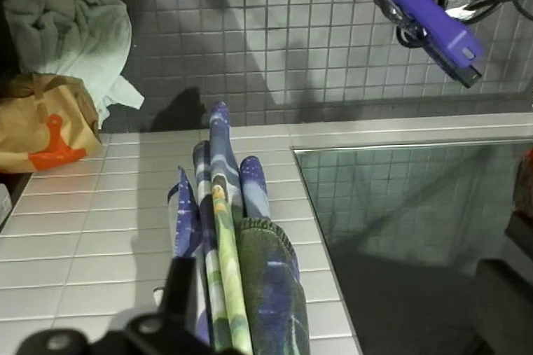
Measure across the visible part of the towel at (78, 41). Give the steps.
Physical size: about 25.1 cm
Edges: (18, 52), (131, 33)
Apparent size = sqrt((131 - 18)^2 + (52 - 33)^2) = 115 px
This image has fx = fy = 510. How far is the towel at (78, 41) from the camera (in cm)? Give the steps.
Distance from the camera = focal length * physical size / apparent size = 510 * 25.1 / 115 = 111.3 cm
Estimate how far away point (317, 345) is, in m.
0.755
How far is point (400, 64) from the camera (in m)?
1.336
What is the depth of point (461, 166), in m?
1.530
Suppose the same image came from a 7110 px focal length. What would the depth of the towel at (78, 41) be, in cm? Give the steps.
Distance from the camera = focal length * physical size / apparent size = 7110 * 25.1 / 115 = 1551.8 cm
